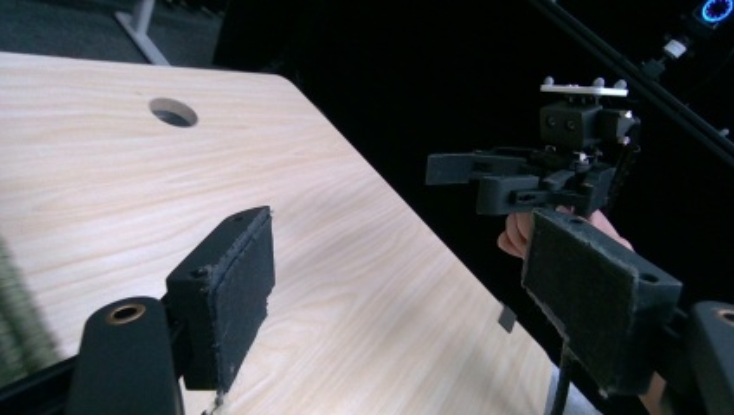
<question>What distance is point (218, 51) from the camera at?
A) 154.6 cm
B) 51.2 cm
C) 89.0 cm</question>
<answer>A) 154.6 cm</answer>
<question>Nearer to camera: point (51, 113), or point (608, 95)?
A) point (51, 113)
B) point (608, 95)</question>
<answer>B) point (608, 95)</answer>
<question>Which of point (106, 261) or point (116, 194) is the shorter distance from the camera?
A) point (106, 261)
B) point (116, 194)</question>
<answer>A) point (106, 261)</answer>
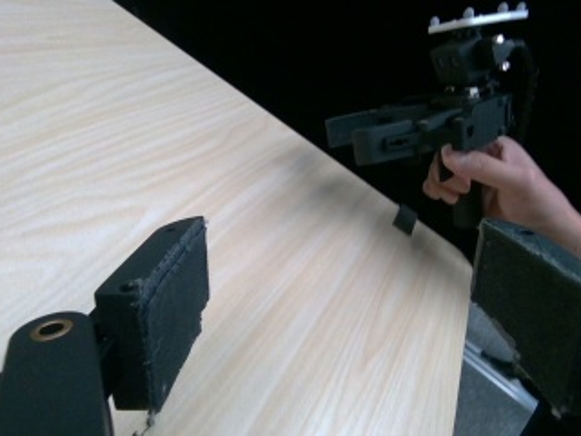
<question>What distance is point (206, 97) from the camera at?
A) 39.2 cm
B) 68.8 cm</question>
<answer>A) 39.2 cm</answer>
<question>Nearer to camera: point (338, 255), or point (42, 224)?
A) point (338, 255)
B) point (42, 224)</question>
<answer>B) point (42, 224)</answer>
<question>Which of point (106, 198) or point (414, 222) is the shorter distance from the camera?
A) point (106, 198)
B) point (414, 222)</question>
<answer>A) point (106, 198)</answer>
